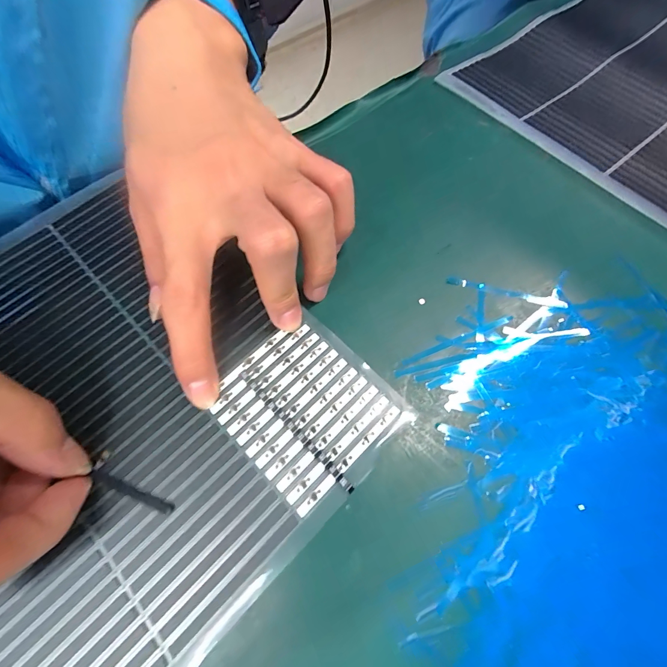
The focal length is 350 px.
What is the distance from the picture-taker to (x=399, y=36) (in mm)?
1437

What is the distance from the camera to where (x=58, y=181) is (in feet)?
0.69

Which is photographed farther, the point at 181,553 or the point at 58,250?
the point at 58,250

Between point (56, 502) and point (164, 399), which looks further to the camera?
point (164, 399)

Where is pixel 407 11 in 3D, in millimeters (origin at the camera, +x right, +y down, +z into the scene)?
(296, -1285, 1386)

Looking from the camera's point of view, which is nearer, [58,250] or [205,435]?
[205,435]

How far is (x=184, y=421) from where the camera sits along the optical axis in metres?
0.16

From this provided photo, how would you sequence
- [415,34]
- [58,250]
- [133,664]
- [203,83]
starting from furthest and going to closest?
[415,34] > [58,250] > [203,83] > [133,664]

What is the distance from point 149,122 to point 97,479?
0.16m

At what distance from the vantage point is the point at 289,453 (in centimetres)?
15.2

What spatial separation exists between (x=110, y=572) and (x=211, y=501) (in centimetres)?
4.4

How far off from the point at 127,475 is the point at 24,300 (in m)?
0.12

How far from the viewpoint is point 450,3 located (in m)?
0.55

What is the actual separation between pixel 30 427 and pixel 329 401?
0.374ft

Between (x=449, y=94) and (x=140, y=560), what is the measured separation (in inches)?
12.53

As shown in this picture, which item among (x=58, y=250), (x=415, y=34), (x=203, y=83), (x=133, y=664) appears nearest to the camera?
(x=133, y=664)

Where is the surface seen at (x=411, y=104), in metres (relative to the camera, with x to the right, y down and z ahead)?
(0.055, -0.160, 0.244)

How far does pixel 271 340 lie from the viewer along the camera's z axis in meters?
0.17

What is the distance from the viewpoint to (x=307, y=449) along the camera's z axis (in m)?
0.15

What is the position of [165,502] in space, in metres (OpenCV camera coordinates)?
(-0.070, 0.071, 0.145)

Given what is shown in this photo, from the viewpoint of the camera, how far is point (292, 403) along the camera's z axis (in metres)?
0.16

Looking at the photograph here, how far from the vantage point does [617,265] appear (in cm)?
19.3

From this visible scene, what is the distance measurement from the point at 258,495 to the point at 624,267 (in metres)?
0.22
